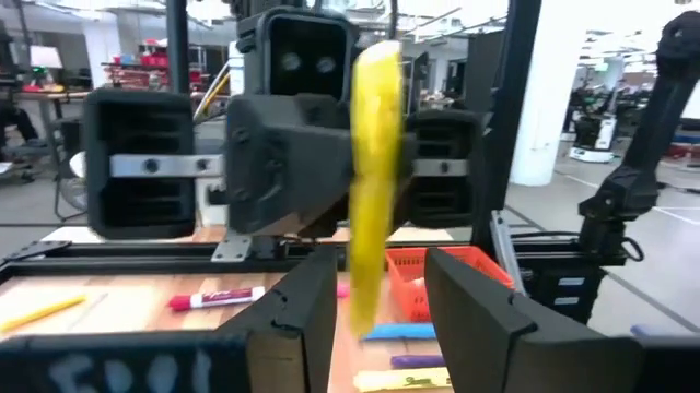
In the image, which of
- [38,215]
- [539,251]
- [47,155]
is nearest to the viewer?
[539,251]

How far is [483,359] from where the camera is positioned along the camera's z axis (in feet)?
0.228

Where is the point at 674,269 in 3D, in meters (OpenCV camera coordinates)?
(2.074, 0.449, 2.263)

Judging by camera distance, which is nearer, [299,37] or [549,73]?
[299,37]

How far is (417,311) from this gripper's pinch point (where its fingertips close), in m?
0.356

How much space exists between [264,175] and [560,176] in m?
4.726

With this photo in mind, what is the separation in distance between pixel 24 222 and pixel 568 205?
4.307 metres

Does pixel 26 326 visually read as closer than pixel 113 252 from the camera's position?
Yes

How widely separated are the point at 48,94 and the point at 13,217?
1.480 metres

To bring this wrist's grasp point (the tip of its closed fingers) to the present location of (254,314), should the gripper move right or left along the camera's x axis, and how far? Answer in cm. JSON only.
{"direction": "left", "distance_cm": 2.8}

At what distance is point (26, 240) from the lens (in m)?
2.201

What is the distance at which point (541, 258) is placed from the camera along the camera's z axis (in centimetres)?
59.2

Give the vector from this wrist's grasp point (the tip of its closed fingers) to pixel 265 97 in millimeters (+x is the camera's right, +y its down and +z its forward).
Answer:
(-48, -63, 42)

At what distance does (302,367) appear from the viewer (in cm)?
6.2

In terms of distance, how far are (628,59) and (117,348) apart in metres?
5.908

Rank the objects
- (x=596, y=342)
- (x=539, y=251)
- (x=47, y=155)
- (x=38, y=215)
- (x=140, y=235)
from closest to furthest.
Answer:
1. (x=596, y=342)
2. (x=140, y=235)
3. (x=539, y=251)
4. (x=38, y=215)
5. (x=47, y=155)

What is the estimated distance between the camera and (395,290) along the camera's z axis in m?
0.481

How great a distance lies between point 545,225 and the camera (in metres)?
2.713

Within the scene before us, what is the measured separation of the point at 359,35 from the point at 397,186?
135 mm

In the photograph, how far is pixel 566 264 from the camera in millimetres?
598

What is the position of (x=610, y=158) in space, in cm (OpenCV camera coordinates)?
(345.1, -54.9, 469.6)

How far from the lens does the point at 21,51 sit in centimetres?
326.4

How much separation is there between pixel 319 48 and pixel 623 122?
5.735 meters

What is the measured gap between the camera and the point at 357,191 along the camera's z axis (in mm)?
95

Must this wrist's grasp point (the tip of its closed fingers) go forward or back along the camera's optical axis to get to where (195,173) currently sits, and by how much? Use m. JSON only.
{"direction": "forward", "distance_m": 0.047}

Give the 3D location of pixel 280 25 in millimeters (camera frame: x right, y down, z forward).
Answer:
(-37, -88, 177)

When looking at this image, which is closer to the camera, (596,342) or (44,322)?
(596,342)
